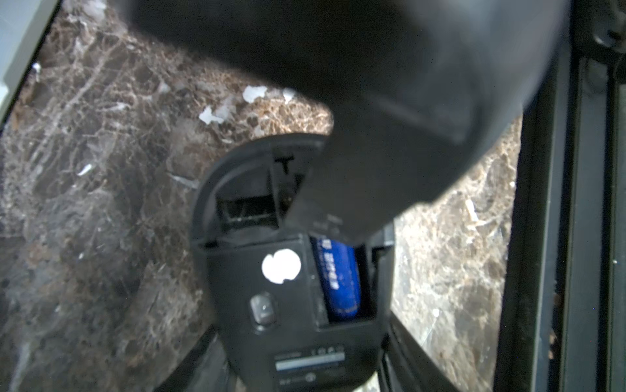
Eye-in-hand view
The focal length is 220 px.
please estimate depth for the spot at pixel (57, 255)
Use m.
~0.091 m
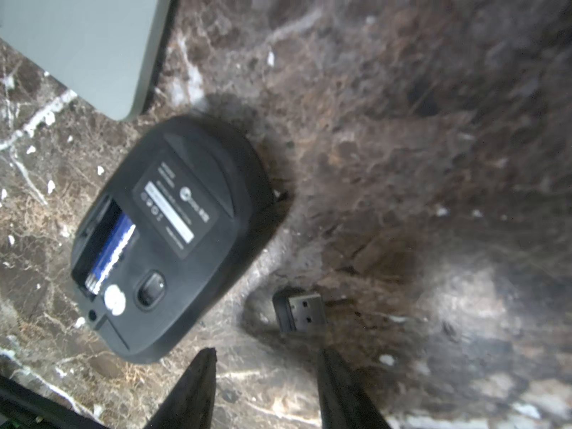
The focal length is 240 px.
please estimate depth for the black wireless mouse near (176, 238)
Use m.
~0.077 m
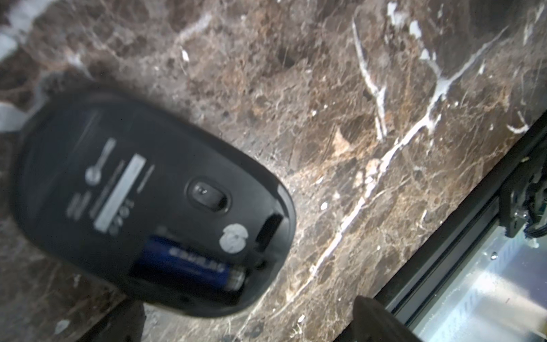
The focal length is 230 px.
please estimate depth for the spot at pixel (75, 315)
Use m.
~0.080 m
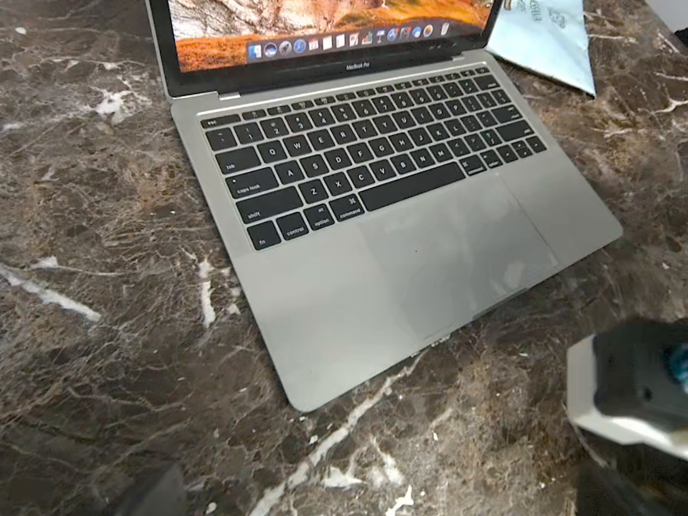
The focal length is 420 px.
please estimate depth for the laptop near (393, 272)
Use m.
~0.278 m
